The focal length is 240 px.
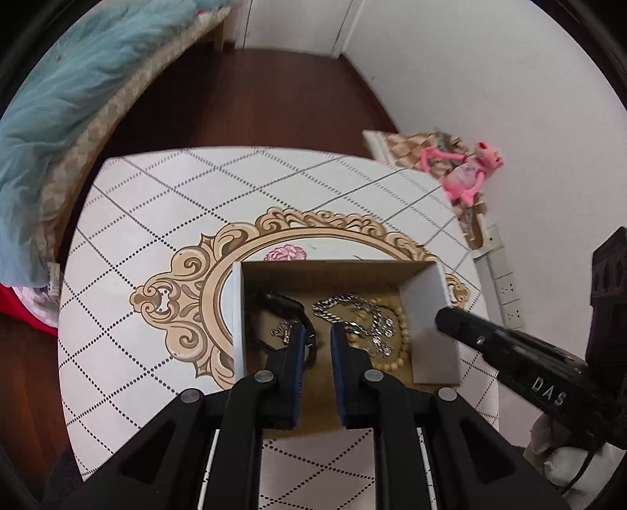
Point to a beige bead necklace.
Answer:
(399, 345)

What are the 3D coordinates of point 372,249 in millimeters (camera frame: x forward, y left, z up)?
(274, -67, 20)

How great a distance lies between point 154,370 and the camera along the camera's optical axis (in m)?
0.166

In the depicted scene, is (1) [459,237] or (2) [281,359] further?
(1) [459,237]

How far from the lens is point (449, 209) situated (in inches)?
13.78

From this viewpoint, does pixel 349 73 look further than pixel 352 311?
Yes

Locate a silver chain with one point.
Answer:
(352, 314)

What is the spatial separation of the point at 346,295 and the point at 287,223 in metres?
0.100

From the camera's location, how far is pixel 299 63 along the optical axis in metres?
1.341

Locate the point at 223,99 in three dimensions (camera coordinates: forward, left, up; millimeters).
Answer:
(955, 476, 860)

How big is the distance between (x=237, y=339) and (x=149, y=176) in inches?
9.66

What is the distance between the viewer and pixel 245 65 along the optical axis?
1.171 metres

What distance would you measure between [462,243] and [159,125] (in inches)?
48.15

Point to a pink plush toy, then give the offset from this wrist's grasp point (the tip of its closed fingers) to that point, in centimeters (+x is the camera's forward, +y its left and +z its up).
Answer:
(470, 172), offset (48.0, -49.6, 33.3)

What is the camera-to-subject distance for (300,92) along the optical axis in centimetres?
113.1

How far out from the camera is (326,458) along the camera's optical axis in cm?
17.4

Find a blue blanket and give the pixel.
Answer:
(58, 102)

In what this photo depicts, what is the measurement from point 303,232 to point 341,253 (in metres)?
0.047

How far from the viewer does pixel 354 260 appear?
0.181 meters

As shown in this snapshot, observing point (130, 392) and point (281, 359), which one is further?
point (130, 392)

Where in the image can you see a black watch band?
[285,304]

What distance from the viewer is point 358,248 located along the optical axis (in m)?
0.269

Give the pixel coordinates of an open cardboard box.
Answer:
[429, 321]
